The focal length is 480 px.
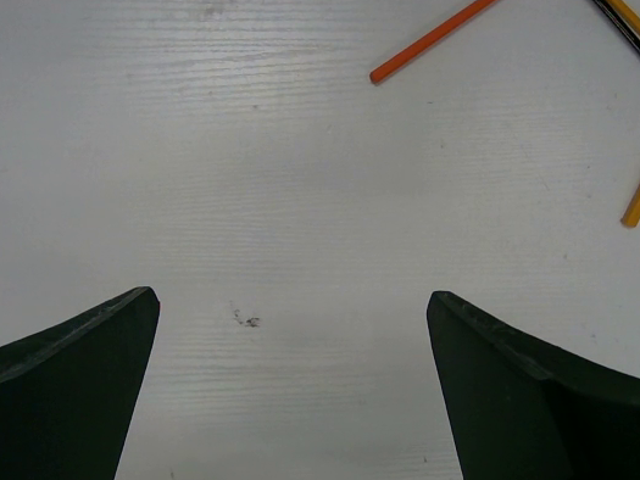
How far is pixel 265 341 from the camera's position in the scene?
29.5 centimetres

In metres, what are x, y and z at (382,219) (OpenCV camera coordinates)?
(0.037, -0.012, 0.287)

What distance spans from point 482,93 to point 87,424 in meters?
0.262

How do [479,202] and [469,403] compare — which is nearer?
[469,403]

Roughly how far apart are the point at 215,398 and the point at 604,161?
27.8 centimetres

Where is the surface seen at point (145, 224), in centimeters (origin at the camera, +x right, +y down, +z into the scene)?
(-10.5, -0.9, 28.5)

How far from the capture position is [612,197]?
0.943 feet

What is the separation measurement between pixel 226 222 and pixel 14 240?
5.18 inches

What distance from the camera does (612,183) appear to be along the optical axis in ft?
0.940

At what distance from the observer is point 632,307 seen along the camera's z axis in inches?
11.62

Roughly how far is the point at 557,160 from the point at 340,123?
13.1 centimetres

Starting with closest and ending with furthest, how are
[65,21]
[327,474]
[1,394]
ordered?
[1,394]
[65,21]
[327,474]

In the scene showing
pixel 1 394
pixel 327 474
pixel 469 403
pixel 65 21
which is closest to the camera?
pixel 1 394

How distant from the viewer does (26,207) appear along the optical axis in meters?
0.283

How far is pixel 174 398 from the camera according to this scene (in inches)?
11.73

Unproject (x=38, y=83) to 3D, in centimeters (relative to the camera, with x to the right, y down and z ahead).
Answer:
(-16.6, -9.2, 27.5)

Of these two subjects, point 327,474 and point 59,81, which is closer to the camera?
point 59,81

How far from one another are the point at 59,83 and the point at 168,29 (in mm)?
72

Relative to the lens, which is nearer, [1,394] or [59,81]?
[1,394]

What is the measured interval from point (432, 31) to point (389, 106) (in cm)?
4.8

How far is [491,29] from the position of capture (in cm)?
27.6

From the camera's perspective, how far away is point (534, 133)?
28.3 centimetres

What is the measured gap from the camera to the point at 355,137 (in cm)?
28.1
